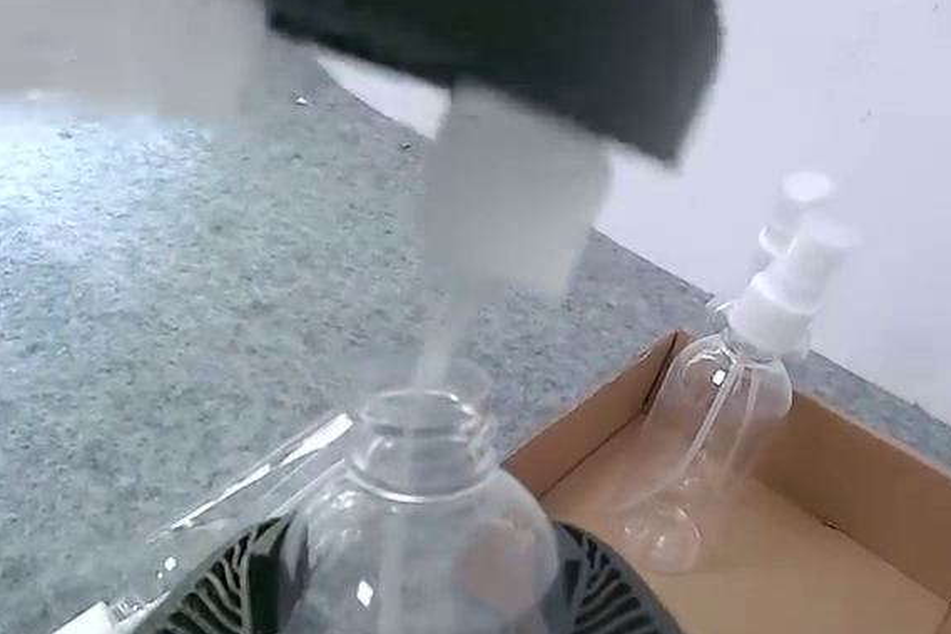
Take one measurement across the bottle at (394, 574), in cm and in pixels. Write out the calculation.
Actual span ~ 4.2 cm
Opposite edges: (283, 574), (555, 574)
Span in pixels = 555 - 283 = 272 px
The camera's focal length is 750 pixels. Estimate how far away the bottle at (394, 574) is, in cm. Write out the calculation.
Distance from the camera = focal length * actual span / span in pixels = 750 * 4.2 / 272 = 11.6 cm
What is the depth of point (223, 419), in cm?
31.6
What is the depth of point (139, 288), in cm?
36.6
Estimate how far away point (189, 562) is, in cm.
26.6
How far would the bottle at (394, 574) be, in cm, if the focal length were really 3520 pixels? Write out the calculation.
Distance from the camera = focal length * actual span / span in pixels = 3520 * 4.2 / 272 = 54.4 cm
